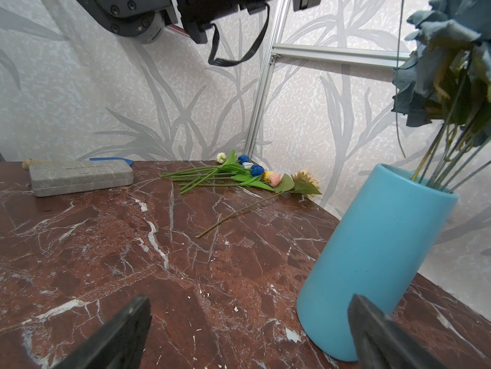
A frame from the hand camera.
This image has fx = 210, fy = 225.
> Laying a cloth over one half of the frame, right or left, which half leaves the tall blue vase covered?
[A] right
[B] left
A
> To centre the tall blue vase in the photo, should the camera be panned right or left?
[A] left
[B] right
B
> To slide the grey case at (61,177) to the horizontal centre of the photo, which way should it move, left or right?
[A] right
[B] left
A
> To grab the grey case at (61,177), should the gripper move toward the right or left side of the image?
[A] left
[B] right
A
